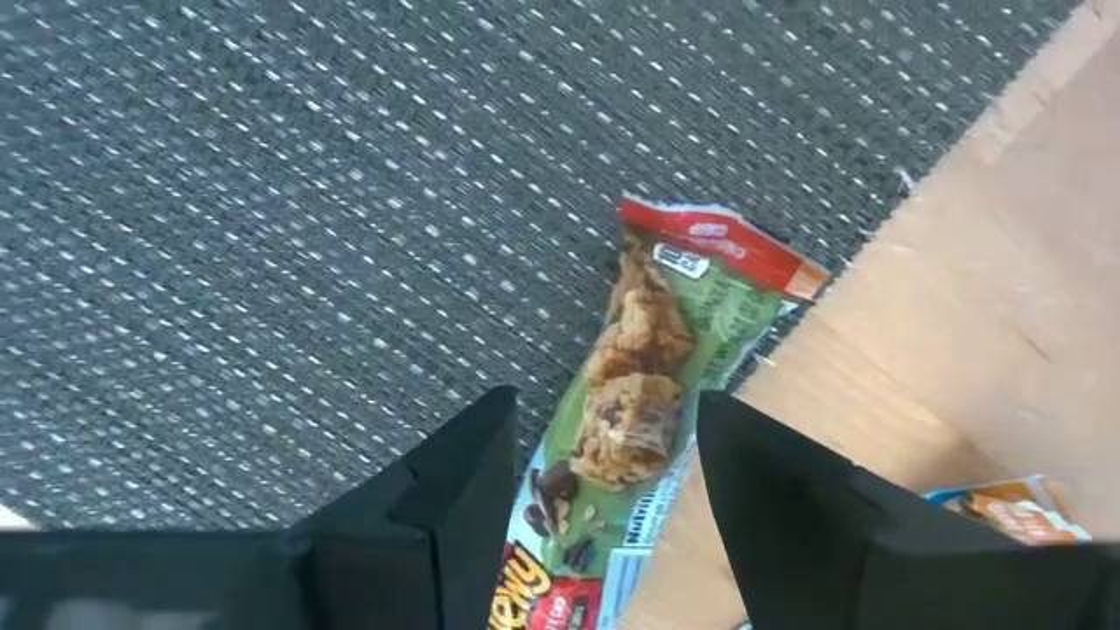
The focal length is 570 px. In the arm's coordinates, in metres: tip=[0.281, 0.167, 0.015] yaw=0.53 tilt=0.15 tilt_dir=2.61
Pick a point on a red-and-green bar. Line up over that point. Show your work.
Red-and-green bar: pixel (651, 378)
Where the gripper would land: (612, 389)
Offset right in the picture ≈ 0.008 m
Offset up in the picture ≈ 0.002 m
Picture right, in the arm's axes = (cos(yaw), sin(yaw)) = (cos(0.53), sin(0.53)) = (0.863, 0.506)
Picture up, in the arm's axes = (-sin(yaw), cos(yaw)) = (-0.506, 0.863)
Move = offset right × picture right + offset up × picture up = 0.008 × (0.863, 0.506) + 0.002 × (-0.506, 0.863) = (0.006, 0.006) m
Goal = tip + move = (0.281, 0.167) + (0.006, 0.006) = (0.287, 0.173) m
Distance to move = √(0.006² + 0.006²) = 0.008 m
Already lined up (within 0.02 m)? 0.008 < 0.02, so yes
